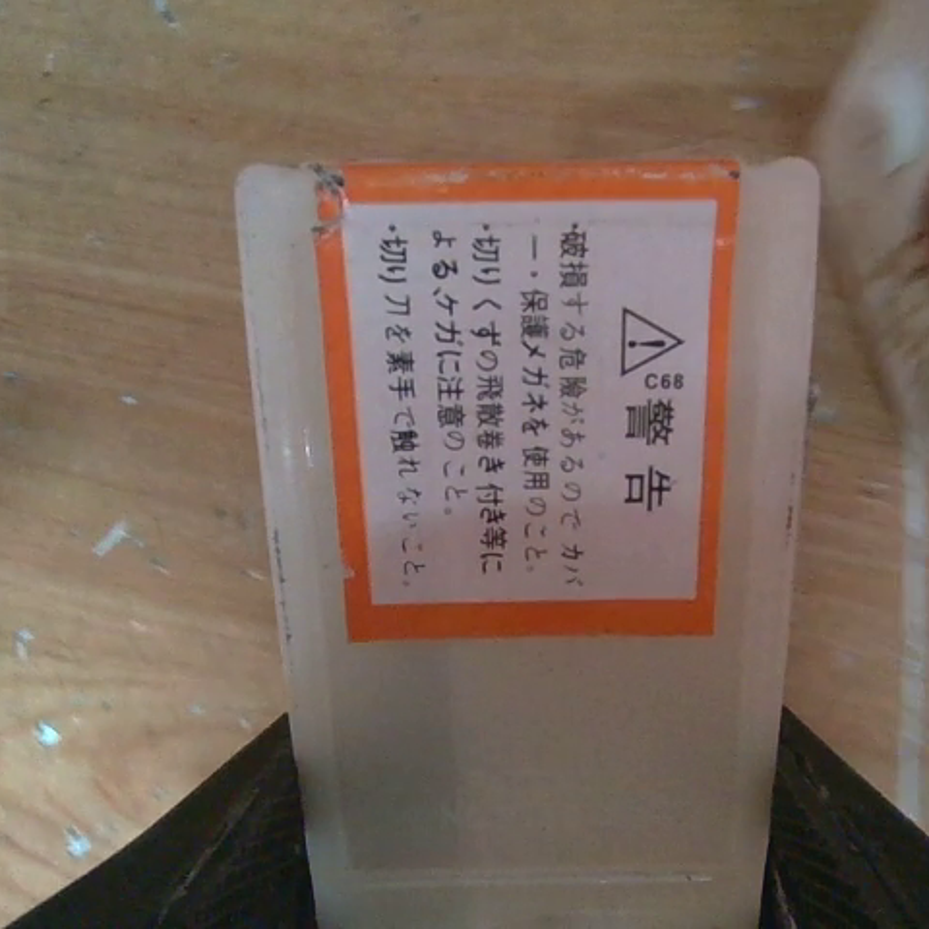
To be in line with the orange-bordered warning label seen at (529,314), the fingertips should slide 0.1 cm to the left.
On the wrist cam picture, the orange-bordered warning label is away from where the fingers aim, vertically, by 5.6 cm up.
